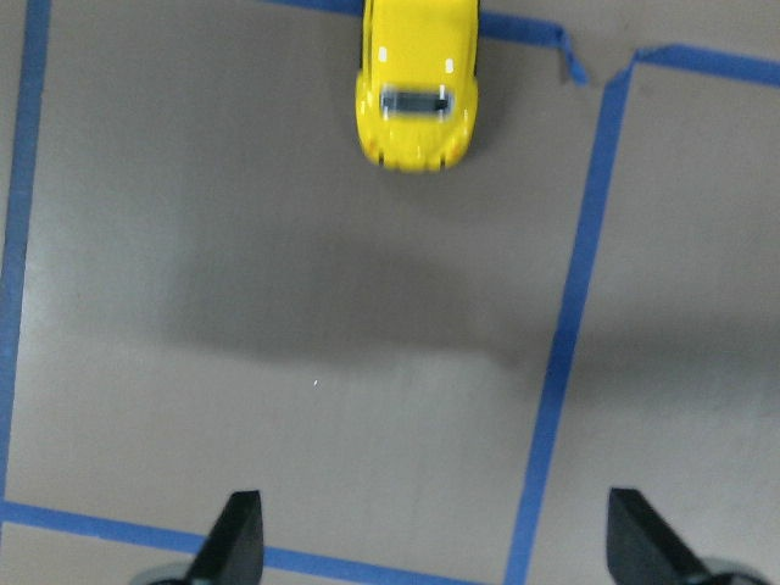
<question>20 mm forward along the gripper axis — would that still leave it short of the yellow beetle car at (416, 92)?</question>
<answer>yep</answer>
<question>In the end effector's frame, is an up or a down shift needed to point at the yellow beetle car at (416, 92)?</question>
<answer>up</answer>
